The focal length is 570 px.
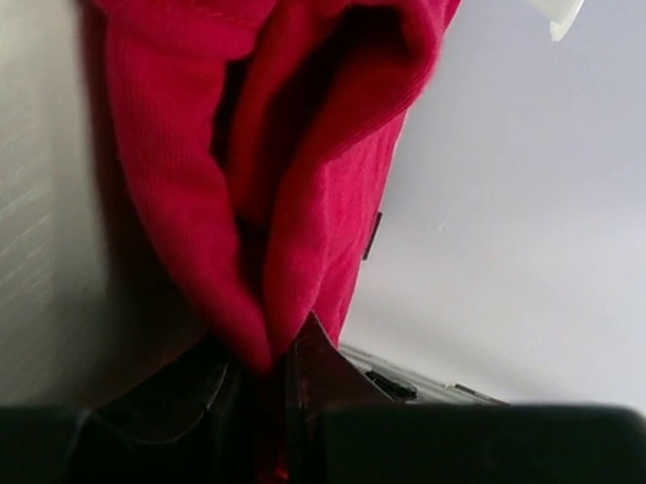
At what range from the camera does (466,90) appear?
2.468 feet

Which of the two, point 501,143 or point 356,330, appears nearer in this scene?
point 501,143

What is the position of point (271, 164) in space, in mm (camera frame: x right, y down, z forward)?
(-9, -14, 102)

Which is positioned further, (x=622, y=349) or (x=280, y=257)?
(x=622, y=349)

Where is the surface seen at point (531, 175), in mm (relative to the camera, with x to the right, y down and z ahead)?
(289, -93, 796)

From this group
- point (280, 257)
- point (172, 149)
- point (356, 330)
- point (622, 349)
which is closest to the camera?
point (172, 149)

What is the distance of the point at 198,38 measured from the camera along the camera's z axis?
76mm

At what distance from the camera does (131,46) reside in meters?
0.07

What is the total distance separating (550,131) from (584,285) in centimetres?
26.1

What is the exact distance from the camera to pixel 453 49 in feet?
2.38

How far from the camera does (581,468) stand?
0.03 m

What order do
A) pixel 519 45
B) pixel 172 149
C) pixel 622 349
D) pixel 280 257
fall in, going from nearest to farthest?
pixel 172 149 < pixel 280 257 < pixel 519 45 < pixel 622 349

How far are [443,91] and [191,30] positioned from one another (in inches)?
28.77

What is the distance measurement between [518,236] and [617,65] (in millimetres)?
272

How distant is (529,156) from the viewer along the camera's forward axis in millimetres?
779

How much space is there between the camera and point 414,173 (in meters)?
0.85

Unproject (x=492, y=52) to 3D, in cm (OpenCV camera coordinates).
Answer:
(21.2, -23.8, 71.7)

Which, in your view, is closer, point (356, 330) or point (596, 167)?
point (596, 167)

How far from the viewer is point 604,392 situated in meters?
0.98

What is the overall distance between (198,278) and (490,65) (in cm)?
71.0

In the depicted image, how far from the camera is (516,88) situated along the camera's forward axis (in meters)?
0.73

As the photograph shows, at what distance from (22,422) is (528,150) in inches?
31.94

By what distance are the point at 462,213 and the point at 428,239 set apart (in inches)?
2.86
